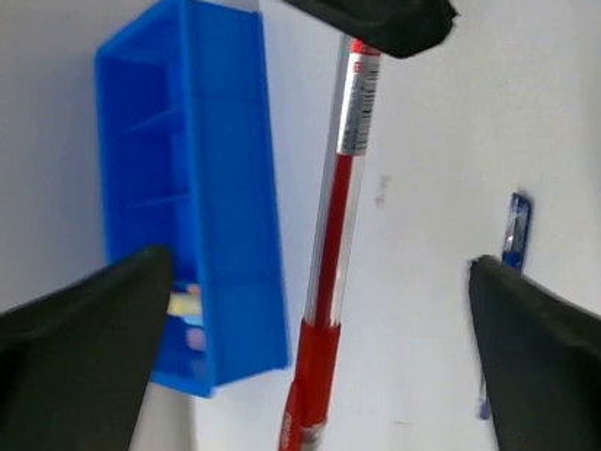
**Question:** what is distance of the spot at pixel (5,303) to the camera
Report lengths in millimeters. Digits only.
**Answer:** 586

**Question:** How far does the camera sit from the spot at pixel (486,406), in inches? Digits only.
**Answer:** 14.6

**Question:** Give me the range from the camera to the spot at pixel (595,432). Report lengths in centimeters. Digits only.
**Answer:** 7.6

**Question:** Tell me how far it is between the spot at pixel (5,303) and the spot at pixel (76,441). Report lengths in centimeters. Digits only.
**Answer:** 54.6

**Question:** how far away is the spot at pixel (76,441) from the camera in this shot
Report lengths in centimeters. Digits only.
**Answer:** 10.4

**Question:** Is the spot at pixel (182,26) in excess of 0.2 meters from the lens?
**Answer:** Yes.

